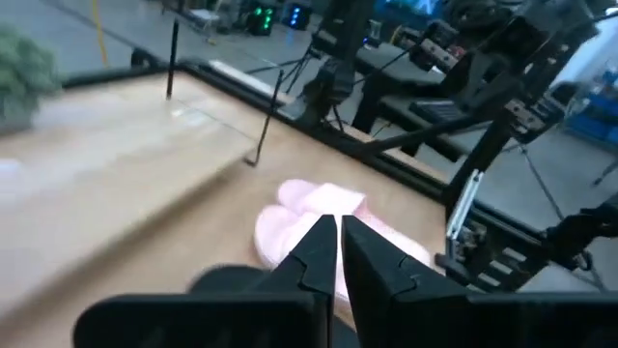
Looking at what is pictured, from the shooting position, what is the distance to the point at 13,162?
1.130 feet

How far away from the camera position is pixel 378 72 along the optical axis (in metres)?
0.987

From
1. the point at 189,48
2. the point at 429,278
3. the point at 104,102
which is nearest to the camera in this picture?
the point at 429,278

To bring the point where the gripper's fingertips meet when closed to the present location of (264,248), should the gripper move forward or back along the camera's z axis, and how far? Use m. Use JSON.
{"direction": "forward", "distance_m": 0.304}

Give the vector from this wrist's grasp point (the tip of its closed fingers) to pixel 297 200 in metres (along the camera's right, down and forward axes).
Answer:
(-0.031, 0.017, 0.381)

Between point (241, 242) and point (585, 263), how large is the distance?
2.412 feet

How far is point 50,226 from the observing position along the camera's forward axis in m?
0.296

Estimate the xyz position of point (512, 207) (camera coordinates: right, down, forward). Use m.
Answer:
(1.749, 0.261, 2.700)

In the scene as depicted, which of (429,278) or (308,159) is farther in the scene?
(308,159)

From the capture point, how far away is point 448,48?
38.0 cm

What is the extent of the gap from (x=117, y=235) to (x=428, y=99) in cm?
108.4

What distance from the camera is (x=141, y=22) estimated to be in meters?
3.707

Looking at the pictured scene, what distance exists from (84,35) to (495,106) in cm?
364.9

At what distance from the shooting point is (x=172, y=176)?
1.348 feet

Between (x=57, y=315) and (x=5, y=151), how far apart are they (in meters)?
0.210

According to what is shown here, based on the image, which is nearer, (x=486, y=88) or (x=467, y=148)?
(x=486, y=88)

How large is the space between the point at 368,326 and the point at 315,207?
40.0 centimetres

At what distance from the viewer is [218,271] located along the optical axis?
14.03 inches

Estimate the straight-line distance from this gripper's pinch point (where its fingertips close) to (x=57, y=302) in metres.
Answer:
0.318

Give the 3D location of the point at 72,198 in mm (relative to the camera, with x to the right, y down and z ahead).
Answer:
(-255, 23, 330)

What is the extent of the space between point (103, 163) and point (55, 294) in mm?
162

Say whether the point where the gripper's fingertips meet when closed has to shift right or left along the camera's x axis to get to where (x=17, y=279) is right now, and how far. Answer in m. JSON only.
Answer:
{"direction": "left", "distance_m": 0.246}

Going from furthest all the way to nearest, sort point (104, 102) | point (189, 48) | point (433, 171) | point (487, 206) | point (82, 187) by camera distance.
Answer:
point (189, 48)
point (433, 171)
point (487, 206)
point (104, 102)
point (82, 187)

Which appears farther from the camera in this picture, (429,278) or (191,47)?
(191,47)

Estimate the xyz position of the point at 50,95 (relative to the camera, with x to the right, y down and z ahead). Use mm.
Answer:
(-346, -109, 410)

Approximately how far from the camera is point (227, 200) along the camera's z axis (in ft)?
1.578

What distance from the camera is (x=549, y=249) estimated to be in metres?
0.670
